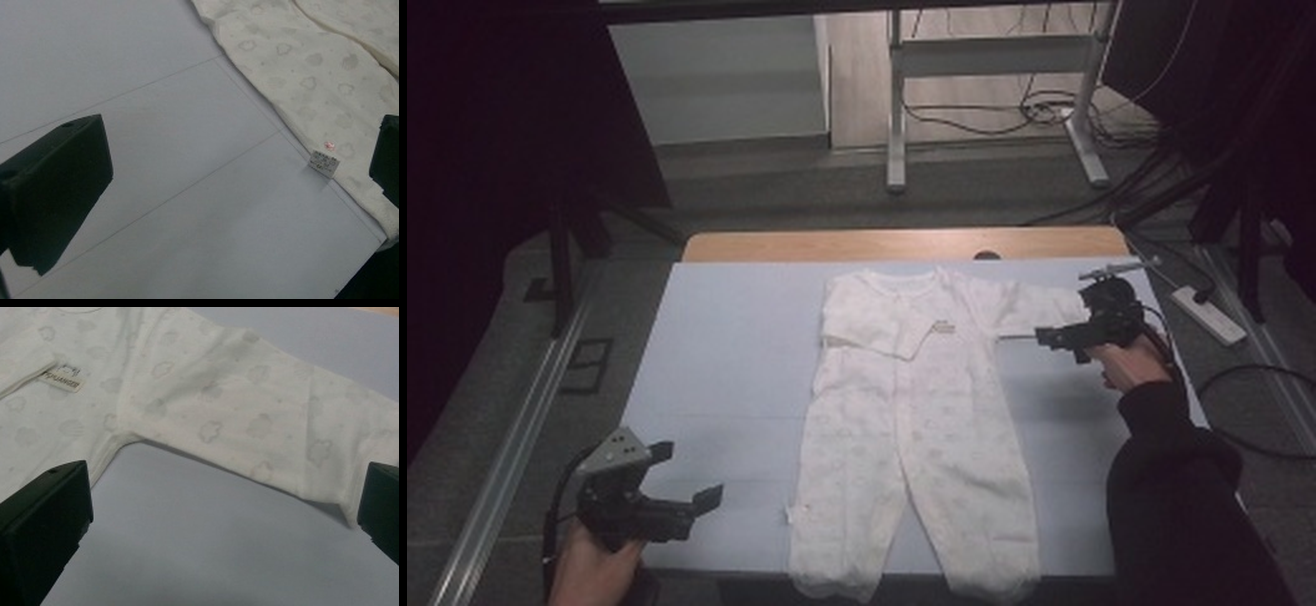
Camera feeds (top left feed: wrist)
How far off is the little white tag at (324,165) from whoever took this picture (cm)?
19
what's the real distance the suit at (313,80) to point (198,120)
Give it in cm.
12
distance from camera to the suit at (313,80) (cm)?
24
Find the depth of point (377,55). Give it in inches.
10
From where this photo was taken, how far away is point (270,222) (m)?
0.18
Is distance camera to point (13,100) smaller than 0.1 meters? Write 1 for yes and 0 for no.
0
